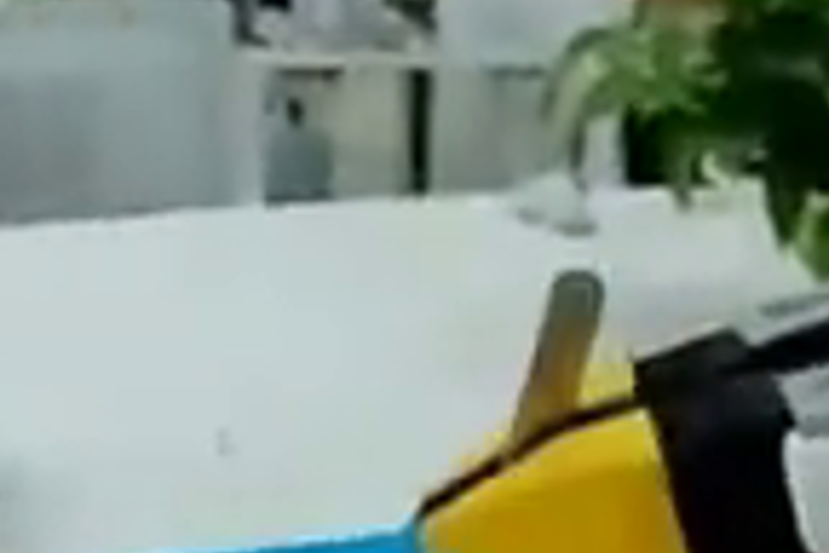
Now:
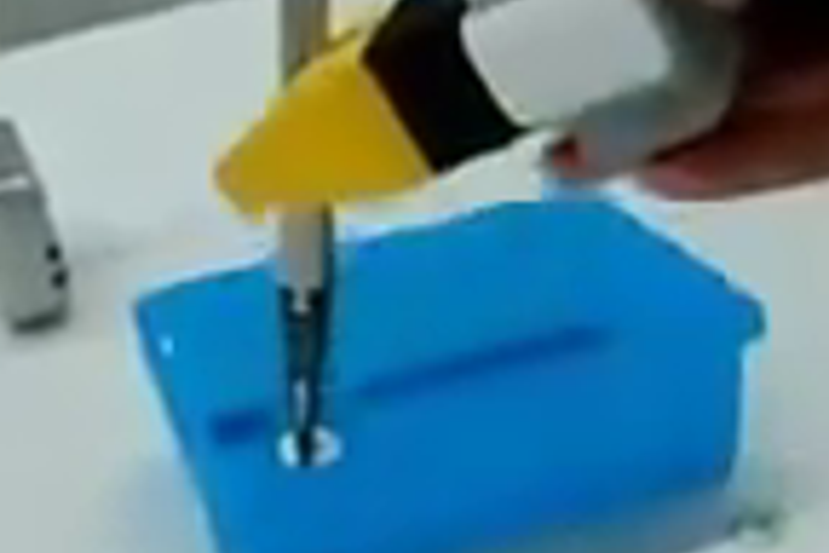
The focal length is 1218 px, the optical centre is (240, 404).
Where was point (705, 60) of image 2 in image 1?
moved
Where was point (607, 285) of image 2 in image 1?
out of view
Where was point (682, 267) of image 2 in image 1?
out of view
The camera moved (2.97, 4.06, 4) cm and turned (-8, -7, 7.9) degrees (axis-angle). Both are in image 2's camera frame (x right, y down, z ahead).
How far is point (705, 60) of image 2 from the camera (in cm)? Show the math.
Same point in image 1: it moved, so can't triangulate
Estimated depth ≈ 17.6 cm
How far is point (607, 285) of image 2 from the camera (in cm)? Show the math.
Same point in image 1: out of view, so can't triangulate
Estimated depth ≈ 41.5 cm
